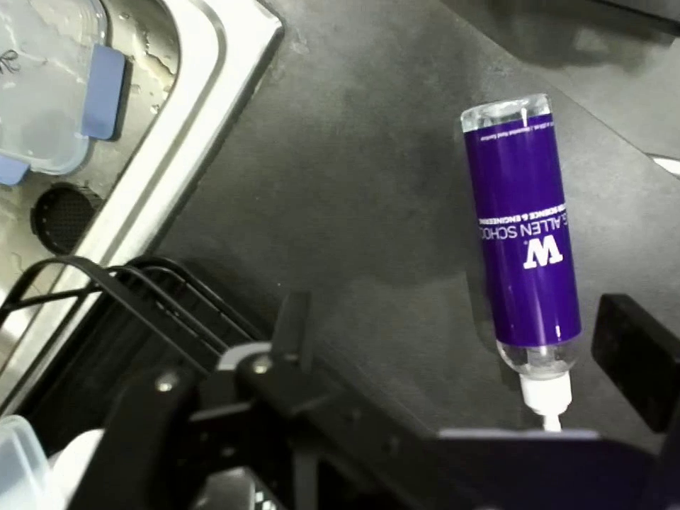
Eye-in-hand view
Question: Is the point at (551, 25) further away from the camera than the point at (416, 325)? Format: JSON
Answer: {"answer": true}

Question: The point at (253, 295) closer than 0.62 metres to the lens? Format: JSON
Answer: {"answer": true}

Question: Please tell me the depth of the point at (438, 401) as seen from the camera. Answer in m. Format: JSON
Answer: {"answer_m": 0.342}

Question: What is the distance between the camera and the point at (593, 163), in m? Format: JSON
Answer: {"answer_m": 0.300}

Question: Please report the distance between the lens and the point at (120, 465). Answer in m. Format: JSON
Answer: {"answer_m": 0.085}

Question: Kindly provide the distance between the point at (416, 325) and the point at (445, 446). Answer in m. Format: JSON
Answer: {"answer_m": 0.258}

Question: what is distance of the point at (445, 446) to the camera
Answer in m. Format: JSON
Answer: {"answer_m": 0.081}

